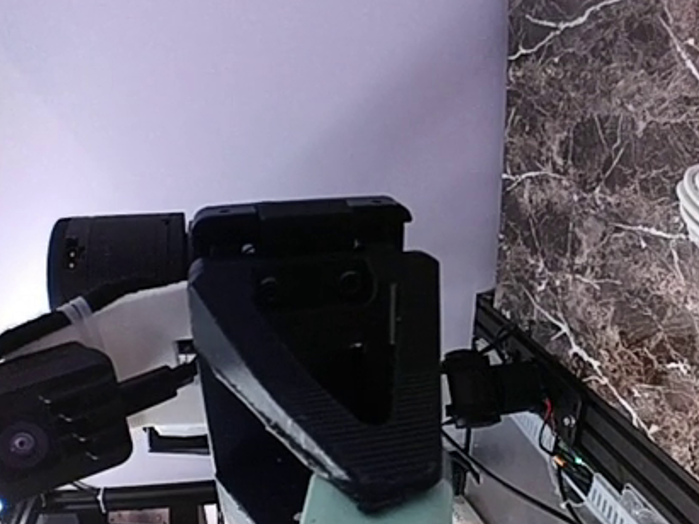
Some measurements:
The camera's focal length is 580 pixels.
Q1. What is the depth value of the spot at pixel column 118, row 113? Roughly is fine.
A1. Around 28 inches

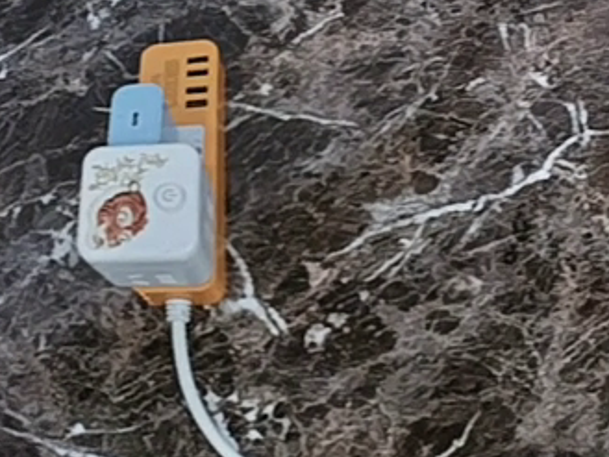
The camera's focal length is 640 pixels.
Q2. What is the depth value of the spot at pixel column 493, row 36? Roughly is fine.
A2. Around 16 inches

